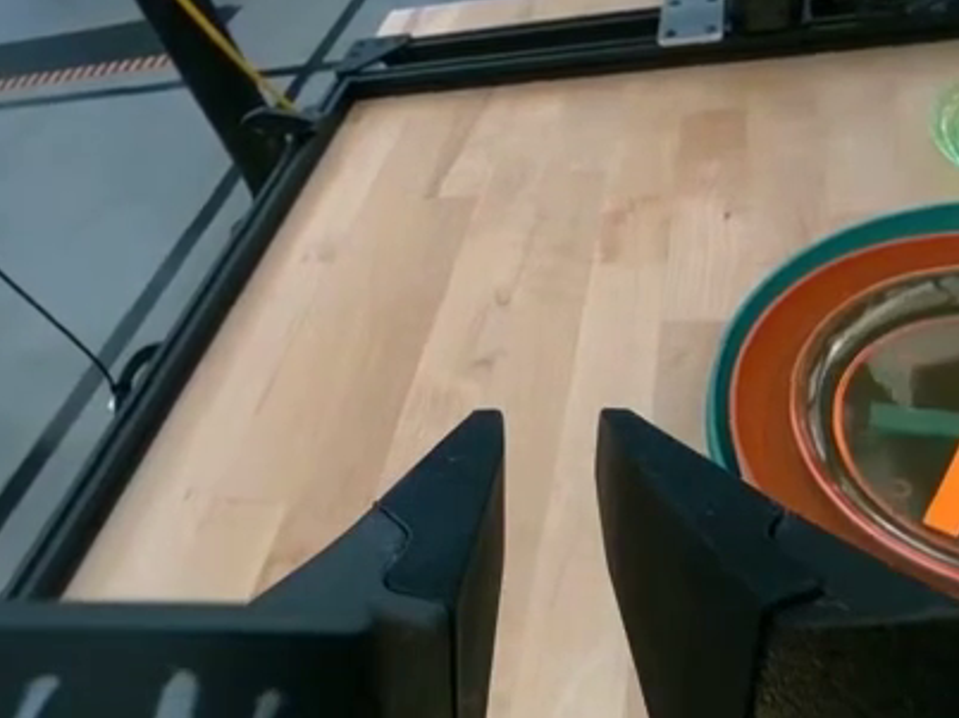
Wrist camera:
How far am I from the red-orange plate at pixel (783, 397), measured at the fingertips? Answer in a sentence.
Right now, the red-orange plate at pixel (783, 397) is 26.3 cm from the gripper tips.
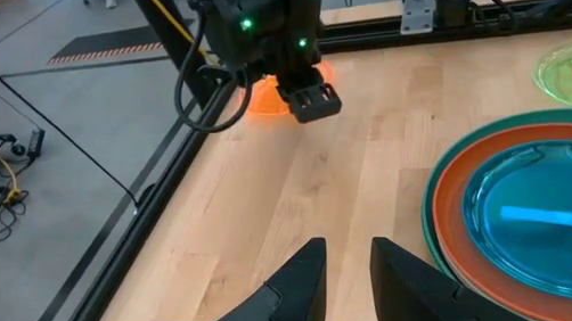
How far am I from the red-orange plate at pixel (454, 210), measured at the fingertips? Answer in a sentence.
Right now, the red-orange plate at pixel (454, 210) is 25.3 cm from the gripper tips.
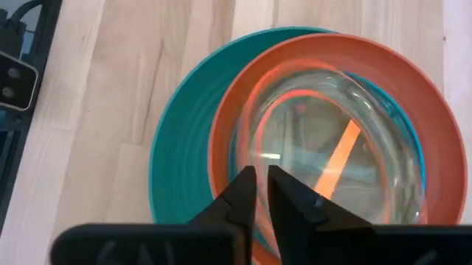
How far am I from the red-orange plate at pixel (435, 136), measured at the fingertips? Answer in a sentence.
Right now, the red-orange plate at pixel (435, 136) is 17.0 cm from the gripper tips.
